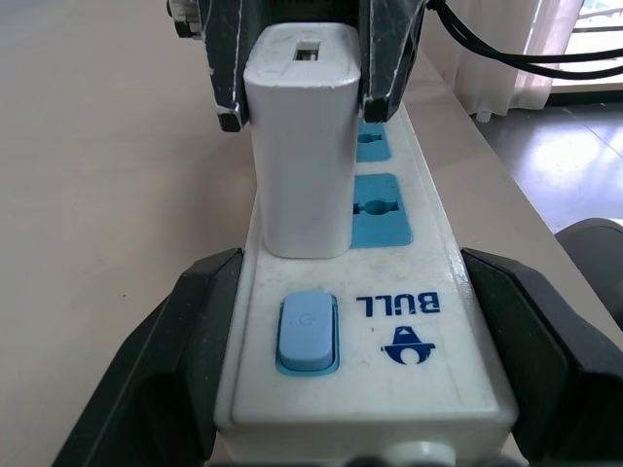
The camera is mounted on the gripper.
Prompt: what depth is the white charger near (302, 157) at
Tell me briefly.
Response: The range from the camera to the white charger near (302, 157) is 7.3cm.

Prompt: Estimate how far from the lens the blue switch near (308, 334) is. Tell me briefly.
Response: From the lens, the blue switch near (308, 334) is about 7.6cm away.

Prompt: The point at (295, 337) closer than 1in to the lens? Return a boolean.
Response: false

